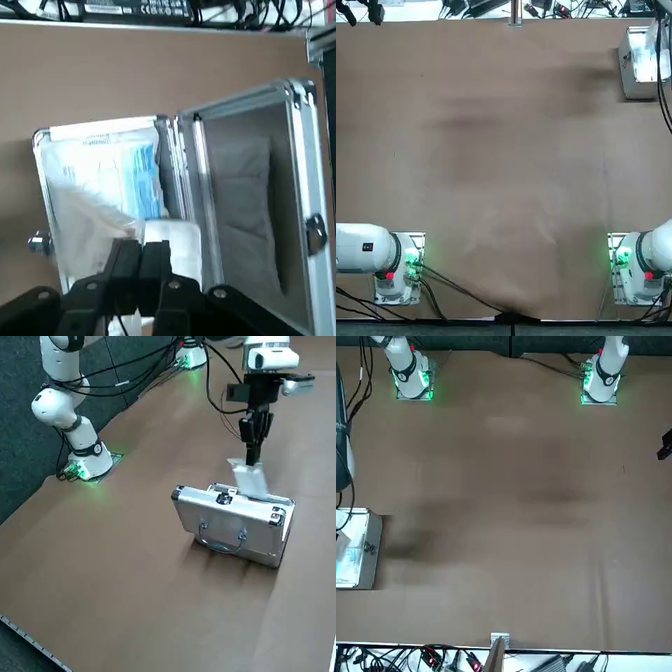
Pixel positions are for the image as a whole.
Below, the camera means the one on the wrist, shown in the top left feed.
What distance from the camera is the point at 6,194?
36.2cm

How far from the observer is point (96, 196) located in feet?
1.062

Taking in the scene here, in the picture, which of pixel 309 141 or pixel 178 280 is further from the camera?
pixel 309 141

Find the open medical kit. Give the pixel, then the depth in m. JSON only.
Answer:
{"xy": [109, 201], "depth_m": 0.330}

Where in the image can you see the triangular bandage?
(83, 217)

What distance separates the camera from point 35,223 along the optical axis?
379 millimetres

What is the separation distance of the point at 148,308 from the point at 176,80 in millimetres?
421

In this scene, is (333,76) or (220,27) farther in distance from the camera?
(333,76)

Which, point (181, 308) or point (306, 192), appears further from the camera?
point (306, 192)

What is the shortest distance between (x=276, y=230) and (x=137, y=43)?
0.358 metres

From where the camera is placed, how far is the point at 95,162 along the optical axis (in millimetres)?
319

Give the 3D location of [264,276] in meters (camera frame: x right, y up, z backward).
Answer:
(0.102, -0.115, -0.289)

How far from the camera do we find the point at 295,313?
0.266 m

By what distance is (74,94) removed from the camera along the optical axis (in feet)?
1.318

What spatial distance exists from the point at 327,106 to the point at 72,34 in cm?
62.4

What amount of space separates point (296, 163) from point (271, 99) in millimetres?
64

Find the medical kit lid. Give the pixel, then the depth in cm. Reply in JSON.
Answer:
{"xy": [255, 210], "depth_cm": 27.9}

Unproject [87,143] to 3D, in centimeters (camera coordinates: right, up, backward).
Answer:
(-9.4, 2.8, -31.4)

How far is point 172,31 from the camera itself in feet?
1.552

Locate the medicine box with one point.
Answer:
[174, 245]

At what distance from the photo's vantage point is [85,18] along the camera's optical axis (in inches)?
15.77
